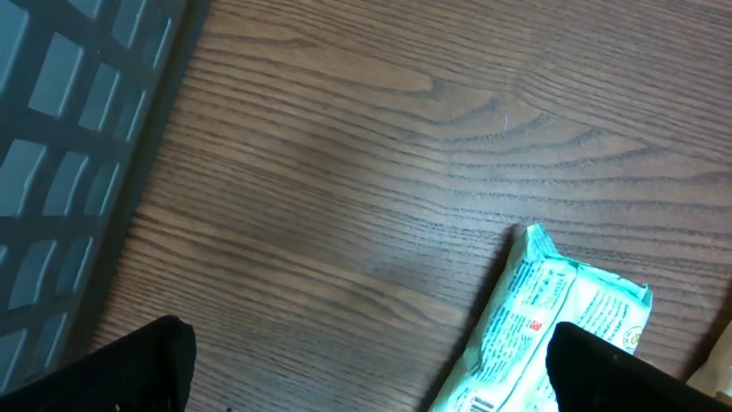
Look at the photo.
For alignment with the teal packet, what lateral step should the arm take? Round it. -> right by 9 cm
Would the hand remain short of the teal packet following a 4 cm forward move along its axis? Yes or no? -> yes
